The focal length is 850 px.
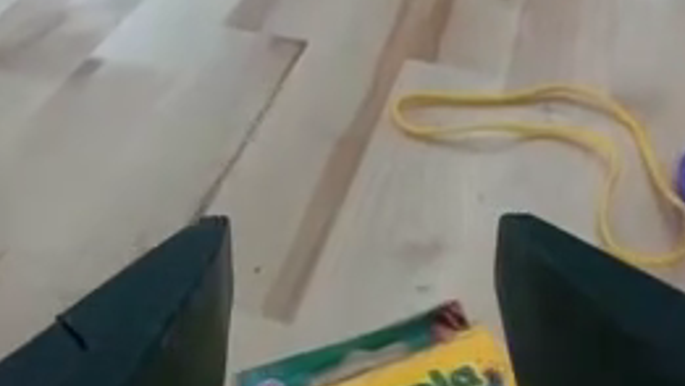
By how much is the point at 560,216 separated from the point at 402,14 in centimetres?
14.2

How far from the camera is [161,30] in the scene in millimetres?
376

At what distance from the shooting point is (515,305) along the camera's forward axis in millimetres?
103

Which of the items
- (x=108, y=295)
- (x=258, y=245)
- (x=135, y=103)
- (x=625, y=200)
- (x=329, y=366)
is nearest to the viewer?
(x=108, y=295)

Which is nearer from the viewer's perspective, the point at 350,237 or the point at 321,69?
the point at 350,237

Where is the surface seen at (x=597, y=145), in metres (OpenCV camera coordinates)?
(0.095, -0.018, 0.326)

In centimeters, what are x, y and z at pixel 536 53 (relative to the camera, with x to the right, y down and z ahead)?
(8.4, -6.1, 37.4)

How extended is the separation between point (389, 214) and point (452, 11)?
146mm

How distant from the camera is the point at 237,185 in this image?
0.982 feet

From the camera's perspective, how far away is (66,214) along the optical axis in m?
0.283

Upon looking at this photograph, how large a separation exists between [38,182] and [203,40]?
0.108 metres

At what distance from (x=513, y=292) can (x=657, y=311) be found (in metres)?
0.023

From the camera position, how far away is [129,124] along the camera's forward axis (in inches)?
12.70

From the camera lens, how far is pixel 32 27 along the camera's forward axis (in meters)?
0.374

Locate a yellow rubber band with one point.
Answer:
(534, 124)

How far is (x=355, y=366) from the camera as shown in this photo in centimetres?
24.3

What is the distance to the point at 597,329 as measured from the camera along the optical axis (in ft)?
0.271
